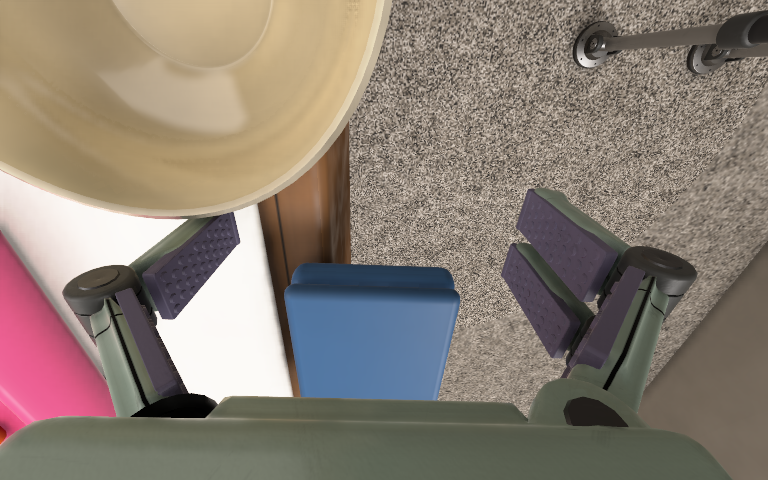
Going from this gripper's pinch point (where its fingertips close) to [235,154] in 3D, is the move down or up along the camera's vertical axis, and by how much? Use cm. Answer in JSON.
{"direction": "up", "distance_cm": 3.2}

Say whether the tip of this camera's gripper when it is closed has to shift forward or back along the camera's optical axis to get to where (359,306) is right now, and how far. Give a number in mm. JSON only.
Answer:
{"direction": "forward", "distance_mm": 34}

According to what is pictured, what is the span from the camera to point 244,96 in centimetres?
12.9

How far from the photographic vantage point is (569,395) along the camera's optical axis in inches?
1.69

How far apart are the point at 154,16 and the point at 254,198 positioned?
0.300ft

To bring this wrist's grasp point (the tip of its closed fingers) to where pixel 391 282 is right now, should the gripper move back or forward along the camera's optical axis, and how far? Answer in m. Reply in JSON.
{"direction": "forward", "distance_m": 0.044}

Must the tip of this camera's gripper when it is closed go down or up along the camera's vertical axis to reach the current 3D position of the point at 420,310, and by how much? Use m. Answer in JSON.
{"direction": "down", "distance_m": 0.044}

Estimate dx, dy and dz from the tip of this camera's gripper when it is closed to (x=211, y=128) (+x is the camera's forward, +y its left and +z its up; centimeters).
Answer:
(0.1, 7.3, 4.5)

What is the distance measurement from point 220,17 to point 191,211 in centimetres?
8.1

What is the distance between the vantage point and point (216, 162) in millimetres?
125

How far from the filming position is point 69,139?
112 millimetres

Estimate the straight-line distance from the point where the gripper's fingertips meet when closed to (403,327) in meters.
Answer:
0.072

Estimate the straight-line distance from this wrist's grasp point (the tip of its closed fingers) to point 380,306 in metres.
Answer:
0.054

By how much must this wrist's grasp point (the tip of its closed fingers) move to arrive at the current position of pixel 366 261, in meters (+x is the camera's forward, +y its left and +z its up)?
(0.949, 0.060, -0.083)

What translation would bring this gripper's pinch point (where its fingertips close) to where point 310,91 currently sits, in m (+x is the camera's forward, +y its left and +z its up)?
(-0.011, 0.026, 0.055)

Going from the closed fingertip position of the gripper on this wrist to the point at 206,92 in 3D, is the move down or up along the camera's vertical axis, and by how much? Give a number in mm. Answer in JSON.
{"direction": "up", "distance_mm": 60}

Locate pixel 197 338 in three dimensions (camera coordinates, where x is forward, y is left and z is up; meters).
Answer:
(0.227, 0.142, -0.075)

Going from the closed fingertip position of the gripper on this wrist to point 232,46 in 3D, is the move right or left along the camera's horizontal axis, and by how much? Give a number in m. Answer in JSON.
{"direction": "left", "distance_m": 0.061}

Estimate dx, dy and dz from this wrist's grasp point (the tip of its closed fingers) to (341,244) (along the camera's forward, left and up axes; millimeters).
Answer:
(133, 35, -9)

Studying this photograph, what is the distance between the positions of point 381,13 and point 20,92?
0.442 ft
